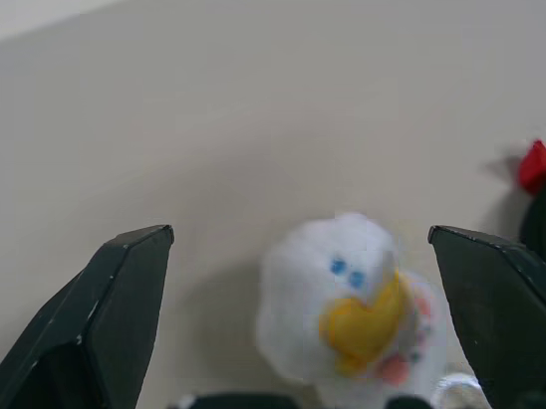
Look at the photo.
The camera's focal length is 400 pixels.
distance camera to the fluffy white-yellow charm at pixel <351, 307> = 11.6 cm
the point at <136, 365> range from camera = 7.5 cm
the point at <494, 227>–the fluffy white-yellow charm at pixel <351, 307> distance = 11.3 cm
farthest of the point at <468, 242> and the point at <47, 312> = the point at <468, 242>
